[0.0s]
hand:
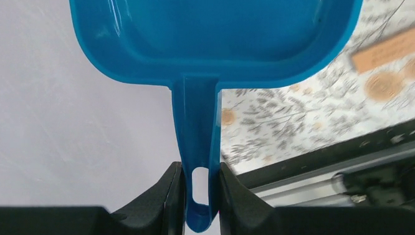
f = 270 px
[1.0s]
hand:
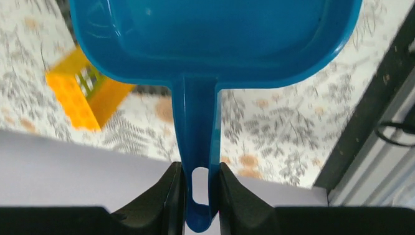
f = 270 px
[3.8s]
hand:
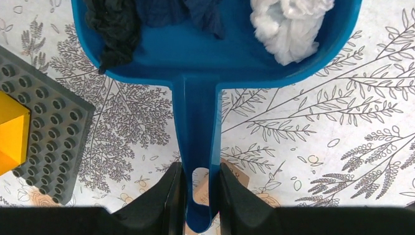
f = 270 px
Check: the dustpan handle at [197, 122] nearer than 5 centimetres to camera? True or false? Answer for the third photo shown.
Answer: false
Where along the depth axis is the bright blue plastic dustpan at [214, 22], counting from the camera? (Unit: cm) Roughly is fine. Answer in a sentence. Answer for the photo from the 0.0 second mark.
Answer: It's roughly 13 centimetres from the lens.
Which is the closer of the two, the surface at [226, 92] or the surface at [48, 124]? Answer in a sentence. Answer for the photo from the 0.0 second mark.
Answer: I'd say the surface at [48, 124].
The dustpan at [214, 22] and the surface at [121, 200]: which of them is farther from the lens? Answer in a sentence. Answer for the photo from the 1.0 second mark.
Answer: It would be the surface at [121, 200].
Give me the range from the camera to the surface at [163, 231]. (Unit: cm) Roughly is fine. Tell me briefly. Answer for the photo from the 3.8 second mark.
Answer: 8 centimetres.
